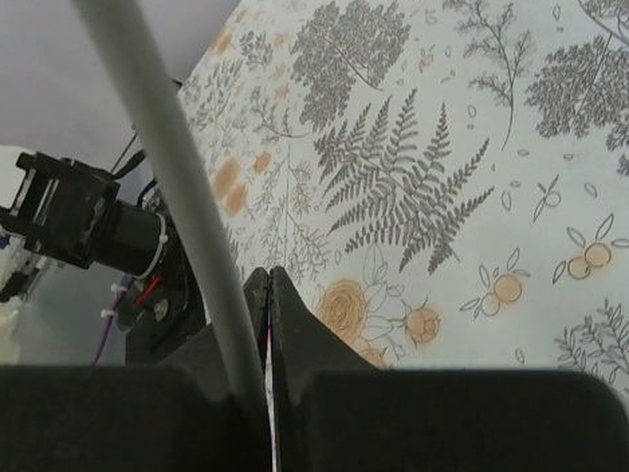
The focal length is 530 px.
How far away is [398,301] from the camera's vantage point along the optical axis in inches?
10.56

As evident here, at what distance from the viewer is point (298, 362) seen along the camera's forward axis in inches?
3.24

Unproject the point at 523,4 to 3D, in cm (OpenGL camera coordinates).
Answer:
(10.9, 12.1, -27.7)

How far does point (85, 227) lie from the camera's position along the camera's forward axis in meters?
0.420

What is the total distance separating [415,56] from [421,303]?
16.0cm

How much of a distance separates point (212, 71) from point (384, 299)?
0.420 m

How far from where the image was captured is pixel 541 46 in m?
0.259

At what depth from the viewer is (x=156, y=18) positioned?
65.0 cm

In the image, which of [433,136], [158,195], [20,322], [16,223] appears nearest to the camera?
[433,136]

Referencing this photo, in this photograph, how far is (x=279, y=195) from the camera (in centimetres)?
38.9

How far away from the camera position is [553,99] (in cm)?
24.3

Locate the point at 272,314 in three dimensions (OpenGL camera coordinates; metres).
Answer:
(-0.009, -0.016, -0.107)

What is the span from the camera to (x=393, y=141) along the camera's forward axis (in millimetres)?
315

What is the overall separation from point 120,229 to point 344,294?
9.73 inches

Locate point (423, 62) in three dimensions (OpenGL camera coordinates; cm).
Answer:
(6.6, 10.6, -32.1)

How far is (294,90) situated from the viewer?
1.416 feet

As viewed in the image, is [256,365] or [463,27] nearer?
[256,365]

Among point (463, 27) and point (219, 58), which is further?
point (219, 58)

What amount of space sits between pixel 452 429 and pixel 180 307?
41.8cm

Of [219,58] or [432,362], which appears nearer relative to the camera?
[432,362]

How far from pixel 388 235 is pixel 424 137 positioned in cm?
5.9

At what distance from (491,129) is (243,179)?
0.230 metres

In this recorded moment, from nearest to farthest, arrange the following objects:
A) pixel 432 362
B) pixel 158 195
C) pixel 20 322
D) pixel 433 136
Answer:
pixel 432 362 < pixel 433 136 < pixel 158 195 < pixel 20 322
